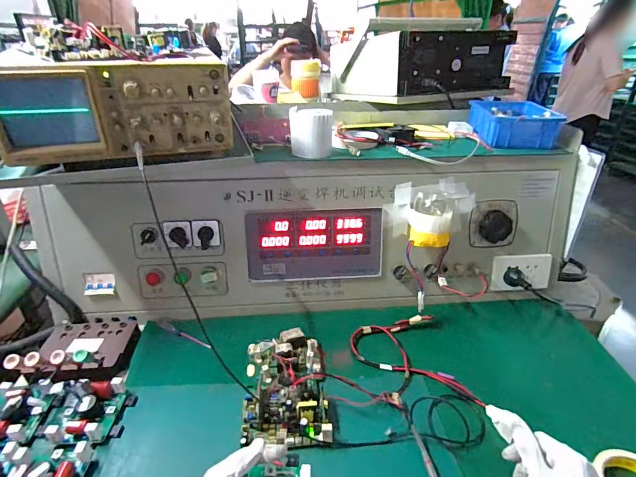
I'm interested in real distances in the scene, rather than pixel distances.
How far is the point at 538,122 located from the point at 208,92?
588 mm

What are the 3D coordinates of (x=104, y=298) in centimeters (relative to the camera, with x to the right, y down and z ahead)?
(-41.1, 11.6, 71.3)

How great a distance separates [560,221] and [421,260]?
0.962ft

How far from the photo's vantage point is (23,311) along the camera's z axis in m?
1.07

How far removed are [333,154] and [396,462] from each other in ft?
1.60

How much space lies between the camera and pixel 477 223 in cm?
72.4

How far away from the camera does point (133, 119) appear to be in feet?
1.69

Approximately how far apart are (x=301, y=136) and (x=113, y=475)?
566 millimetres

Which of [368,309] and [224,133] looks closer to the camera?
[224,133]

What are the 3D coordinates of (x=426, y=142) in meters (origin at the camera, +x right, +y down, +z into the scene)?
(0.211, -0.186, 0.717)

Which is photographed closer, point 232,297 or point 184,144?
point 184,144

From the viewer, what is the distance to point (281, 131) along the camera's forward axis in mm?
732

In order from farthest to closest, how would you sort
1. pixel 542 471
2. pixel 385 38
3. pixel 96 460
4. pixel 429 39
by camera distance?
pixel 385 38 > pixel 429 39 > pixel 96 460 > pixel 542 471

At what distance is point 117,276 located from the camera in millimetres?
703

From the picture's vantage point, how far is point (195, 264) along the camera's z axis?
0.70 meters

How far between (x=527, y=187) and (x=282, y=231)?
48.9 centimetres

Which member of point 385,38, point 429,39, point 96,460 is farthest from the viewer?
point 385,38

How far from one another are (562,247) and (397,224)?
0.35 m

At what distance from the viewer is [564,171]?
71.5 cm

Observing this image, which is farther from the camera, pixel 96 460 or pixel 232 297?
pixel 232 297

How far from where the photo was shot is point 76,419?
0.53m

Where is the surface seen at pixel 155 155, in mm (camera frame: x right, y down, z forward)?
(-247, -126, 560)

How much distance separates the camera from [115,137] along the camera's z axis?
0.53m
